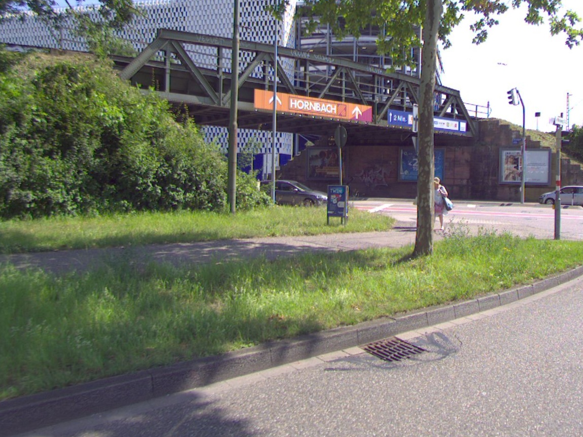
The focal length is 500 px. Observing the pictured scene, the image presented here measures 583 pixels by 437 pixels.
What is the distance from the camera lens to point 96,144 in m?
16.2

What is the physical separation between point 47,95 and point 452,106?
30498mm

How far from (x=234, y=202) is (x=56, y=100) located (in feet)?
23.7

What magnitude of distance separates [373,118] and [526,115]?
9.98 metres

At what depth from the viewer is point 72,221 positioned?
45.3 feet

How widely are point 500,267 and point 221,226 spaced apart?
304 inches

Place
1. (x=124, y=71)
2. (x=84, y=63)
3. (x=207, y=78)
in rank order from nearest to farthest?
(x=84, y=63) < (x=124, y=71) < (x=207, y=78)

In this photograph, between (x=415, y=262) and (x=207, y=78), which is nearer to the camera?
(x=415, y=262)

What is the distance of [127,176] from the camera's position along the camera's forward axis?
15.5 meters

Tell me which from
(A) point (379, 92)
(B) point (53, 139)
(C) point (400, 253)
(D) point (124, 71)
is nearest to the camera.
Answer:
(C) point (400, 253)

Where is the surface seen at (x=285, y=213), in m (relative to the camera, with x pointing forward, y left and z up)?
(16.25, 0.16, 0.17)

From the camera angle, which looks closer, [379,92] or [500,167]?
[379,92]

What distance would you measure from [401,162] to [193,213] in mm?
29101

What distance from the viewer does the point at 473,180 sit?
4001 cm

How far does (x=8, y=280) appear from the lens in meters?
5.98

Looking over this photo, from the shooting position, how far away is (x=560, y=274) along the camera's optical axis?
25.5ft

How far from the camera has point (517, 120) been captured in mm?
41075

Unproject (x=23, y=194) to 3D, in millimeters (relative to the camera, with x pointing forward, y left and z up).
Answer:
(13510, 6818, 622)

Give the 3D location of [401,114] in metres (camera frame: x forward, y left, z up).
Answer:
(34.46, -7.71, 7.03)

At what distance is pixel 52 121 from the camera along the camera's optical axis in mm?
16526

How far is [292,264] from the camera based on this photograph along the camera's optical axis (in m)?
7.93

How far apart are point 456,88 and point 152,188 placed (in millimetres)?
29936

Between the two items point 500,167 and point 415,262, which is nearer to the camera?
point 415,262
